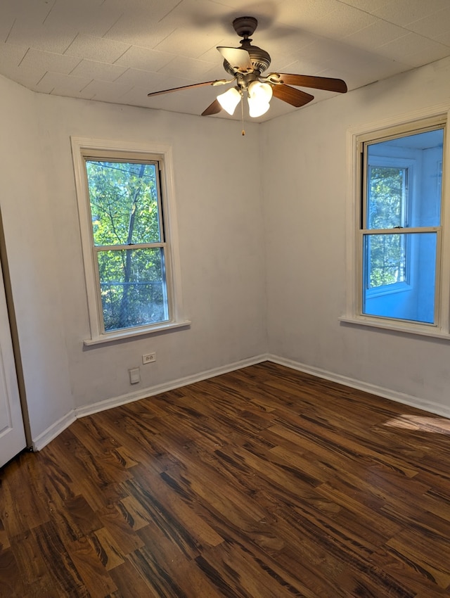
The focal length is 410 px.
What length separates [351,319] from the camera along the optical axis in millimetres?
3678

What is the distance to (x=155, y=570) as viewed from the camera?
1809 mm

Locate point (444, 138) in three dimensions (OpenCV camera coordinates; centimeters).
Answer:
(157, -115, 290)

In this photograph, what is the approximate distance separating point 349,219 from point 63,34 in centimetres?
251

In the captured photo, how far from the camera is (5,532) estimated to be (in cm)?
209

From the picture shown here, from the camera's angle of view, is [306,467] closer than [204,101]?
Yes

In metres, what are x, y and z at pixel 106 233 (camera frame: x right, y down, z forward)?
(-1.02, -0.56, 3.51)

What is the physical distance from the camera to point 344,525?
6.65 feet

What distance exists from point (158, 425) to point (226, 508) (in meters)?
1.15

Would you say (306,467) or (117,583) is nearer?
(117,583)

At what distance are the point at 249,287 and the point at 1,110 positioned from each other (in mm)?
2702

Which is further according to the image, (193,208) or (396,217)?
(193,208)

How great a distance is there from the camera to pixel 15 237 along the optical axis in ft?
8.93

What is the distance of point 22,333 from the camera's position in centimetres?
279

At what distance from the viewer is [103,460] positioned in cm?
272

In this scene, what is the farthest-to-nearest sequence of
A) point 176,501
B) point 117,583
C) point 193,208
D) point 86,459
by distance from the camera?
point 193,208
point 86,459
point 176,501
point 117,583

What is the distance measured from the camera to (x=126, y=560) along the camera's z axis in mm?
1870

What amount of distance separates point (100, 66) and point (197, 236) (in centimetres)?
169

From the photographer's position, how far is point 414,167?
3170mm

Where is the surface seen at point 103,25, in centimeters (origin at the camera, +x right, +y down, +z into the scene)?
(-63, -143, 212)

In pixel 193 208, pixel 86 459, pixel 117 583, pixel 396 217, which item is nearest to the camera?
pixel 117 583

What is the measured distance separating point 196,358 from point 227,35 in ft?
9.09

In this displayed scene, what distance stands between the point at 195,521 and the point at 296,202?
2.99 m
